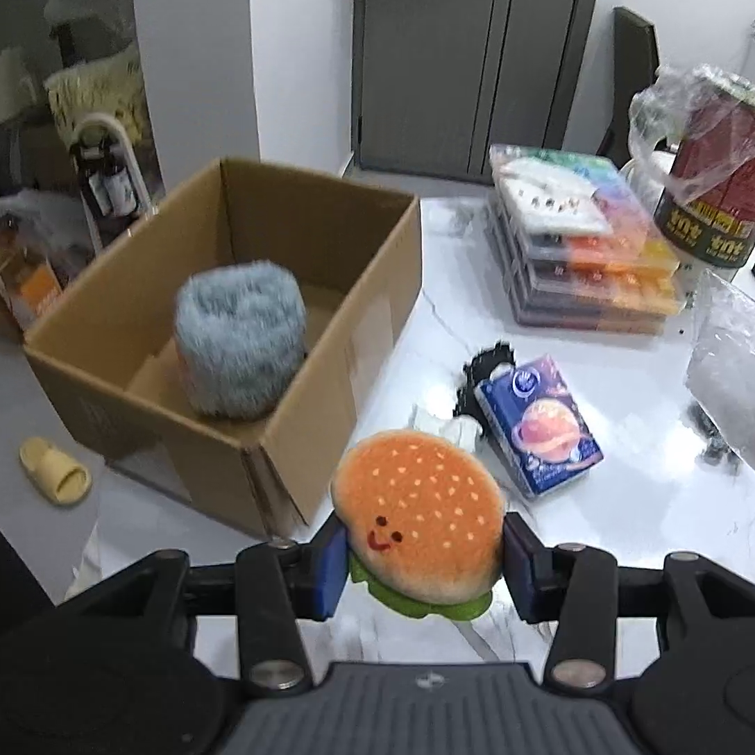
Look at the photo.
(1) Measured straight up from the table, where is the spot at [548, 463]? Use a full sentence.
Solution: Measured up from the table, the spot at [548, 463] is at 23 mm.
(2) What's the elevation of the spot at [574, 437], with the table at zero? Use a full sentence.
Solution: Measured up from the table, the spot at [574, 437] is at 25 mm.
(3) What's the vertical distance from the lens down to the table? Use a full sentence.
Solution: The camera is 266 mm above the table.
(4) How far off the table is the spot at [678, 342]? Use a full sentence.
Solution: The spot at [678, 342] is 0 mm above the table.
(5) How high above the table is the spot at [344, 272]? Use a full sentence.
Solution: Measured up from the table, the spot at [344, 272] is at 26 mm.
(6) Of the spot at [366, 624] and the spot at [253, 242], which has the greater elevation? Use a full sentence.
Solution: The one that's higher is the spot at [253, 242].
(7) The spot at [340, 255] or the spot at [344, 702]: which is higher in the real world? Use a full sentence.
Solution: The one that's higher is the spot at [344, 702].
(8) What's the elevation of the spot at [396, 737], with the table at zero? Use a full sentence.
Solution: Measured up from the table, the spot at [396, 737] is at 204 mm.
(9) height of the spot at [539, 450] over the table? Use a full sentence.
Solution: Relative to the table, the height of the spot at [539, 450] is 25 mm.
